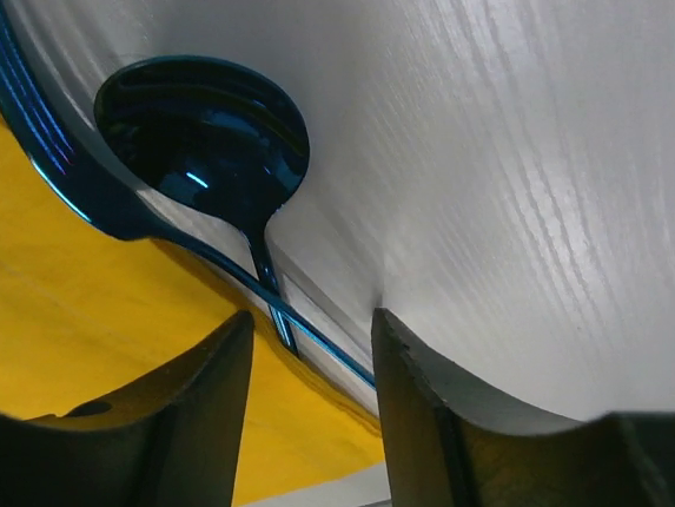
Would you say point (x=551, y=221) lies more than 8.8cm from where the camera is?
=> yes
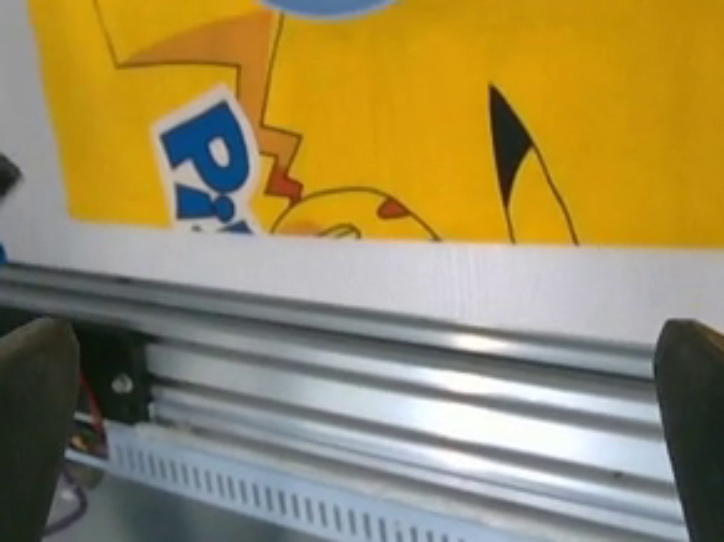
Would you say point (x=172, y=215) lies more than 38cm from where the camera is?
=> yes
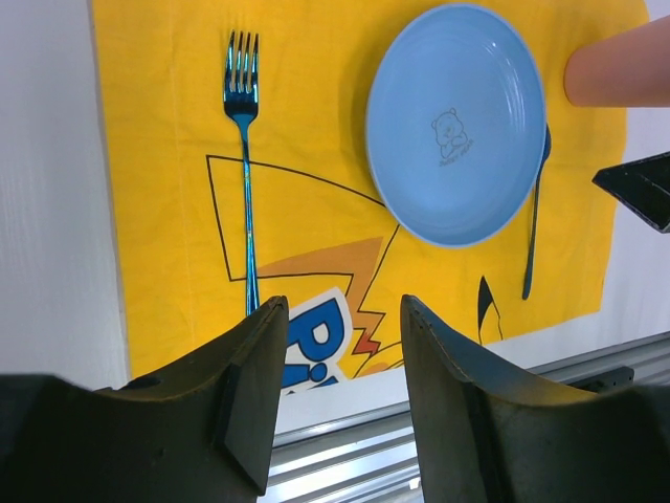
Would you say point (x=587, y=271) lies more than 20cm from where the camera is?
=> yes
